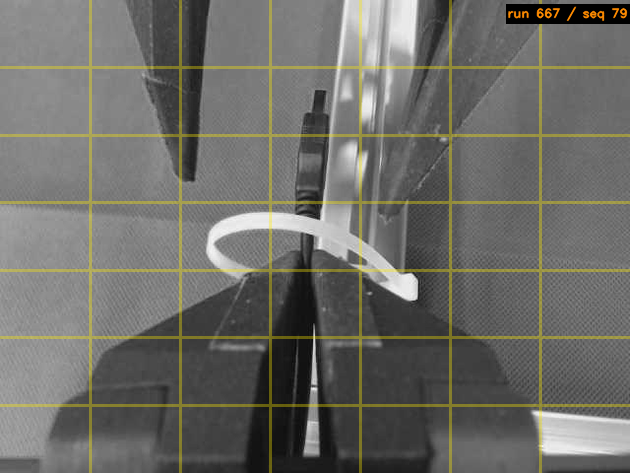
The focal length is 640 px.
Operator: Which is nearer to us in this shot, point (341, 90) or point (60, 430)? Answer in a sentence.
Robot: The closer one is point (60, 430).
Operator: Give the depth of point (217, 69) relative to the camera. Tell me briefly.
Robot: 28 cm or so.
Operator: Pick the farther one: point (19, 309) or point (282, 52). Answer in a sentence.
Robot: My answer is point (282, 52).
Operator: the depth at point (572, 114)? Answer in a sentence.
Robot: I'd say 26 cm.
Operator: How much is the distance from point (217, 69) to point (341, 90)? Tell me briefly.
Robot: Roughly 7 cm in a straight line.
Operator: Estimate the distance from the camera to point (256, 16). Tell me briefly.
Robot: 29 cm or so.
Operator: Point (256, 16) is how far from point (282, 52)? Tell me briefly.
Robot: Approximately 2 cm.
